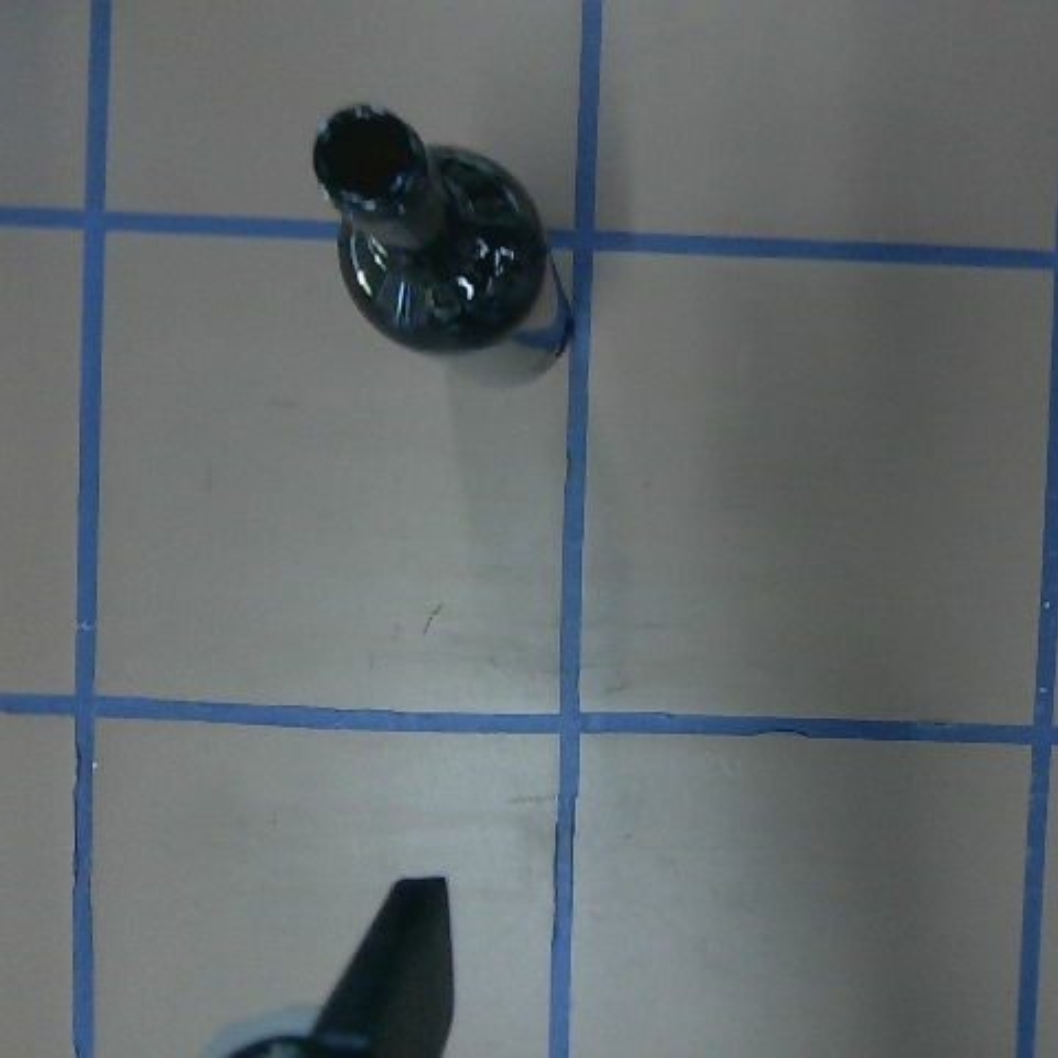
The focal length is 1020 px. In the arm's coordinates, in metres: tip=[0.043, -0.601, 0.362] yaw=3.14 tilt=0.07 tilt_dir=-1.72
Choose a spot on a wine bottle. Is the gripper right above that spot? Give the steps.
Wine bottle: pixel (433, 252)
Spot straight below the gripper: (694, 620)
Error right in the picture: about -0.084 m
Error up in the picture: about 0.140 m
Picture right, in the arm's axes = (cos(yaw), sin(yaw)) = (cos(3.14), sin(3.14)) = (-1.000, 0.002)
Picture up, in the arm's axes = (-sin(yaw), cos(yaw)) = (-0.002, -1.000)
Move = error right * picture right + error up * picture up = -0.084 * (-1.000, 0.002) + 0.140 * (-0.002, -1.000) = (0.084, -0.140) m
New position = tip + move = (0.043, -0.601) + (0.084, -0.140) = (0.127, -0.741) m
Distance to move = sqrt(0.084^2 + (-0.140)^2) = 0.163 m
Lined up (within 0.02 m)? 0.163 >= 0.02, so no
